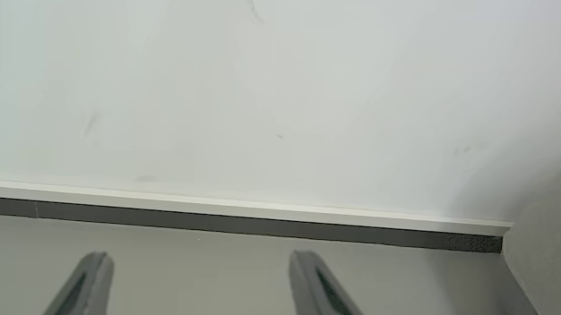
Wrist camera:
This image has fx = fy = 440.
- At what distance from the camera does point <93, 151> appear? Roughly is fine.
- I'd say 64 centimeters.
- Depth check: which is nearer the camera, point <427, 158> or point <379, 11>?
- I'd say point <379, 11>.
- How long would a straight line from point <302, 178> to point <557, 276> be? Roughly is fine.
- approx 36 centimeters
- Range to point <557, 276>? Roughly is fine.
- Point <557, 276> sits about 60 centimeters away.
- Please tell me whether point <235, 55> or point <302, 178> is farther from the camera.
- Point <302, 178> sits farther back.
